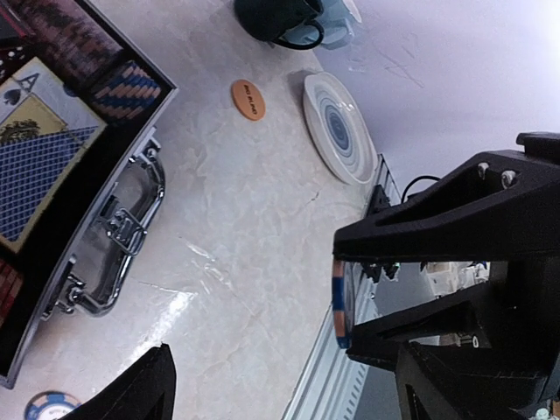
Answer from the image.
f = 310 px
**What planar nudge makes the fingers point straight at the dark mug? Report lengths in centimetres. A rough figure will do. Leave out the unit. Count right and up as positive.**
-2, 15

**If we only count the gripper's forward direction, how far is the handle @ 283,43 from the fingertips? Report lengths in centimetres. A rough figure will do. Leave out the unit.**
38

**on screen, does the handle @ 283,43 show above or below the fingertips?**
above

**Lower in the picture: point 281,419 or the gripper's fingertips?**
point 281,419

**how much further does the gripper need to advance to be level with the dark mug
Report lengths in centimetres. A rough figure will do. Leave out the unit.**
33

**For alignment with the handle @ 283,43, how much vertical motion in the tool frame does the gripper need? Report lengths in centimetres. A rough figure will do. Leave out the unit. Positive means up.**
12

